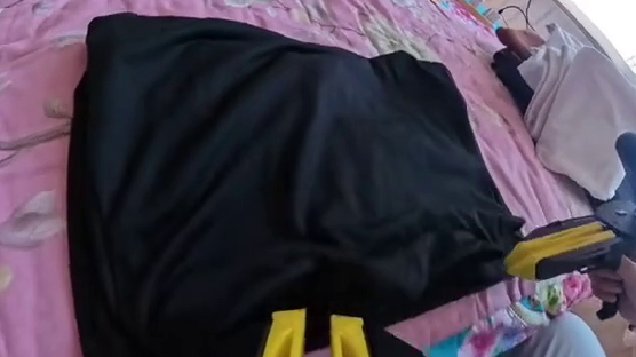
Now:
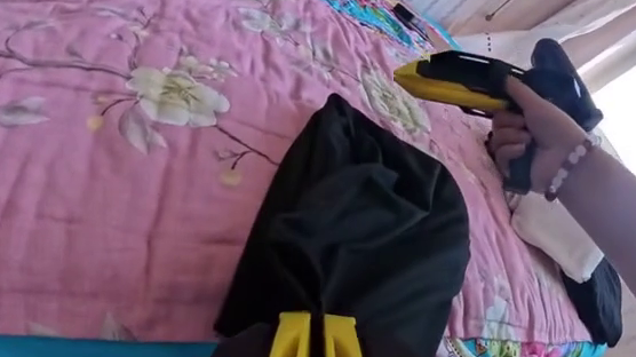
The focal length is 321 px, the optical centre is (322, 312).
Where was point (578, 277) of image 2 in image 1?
[603, 197]
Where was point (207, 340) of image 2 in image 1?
out of view
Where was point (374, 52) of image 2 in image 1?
out of view
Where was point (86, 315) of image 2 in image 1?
out of view
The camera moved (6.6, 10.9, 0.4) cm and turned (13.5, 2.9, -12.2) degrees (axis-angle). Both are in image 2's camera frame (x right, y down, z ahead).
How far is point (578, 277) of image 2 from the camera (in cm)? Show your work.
Same point in image 1: (603, 197)
Lens distortion: too large to triangulate
Depth by eye: about 71.9 cm
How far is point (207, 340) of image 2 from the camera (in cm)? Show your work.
Same point in image 1: out of view, so can't triangulate
Depth by eye: about 25.1 cm
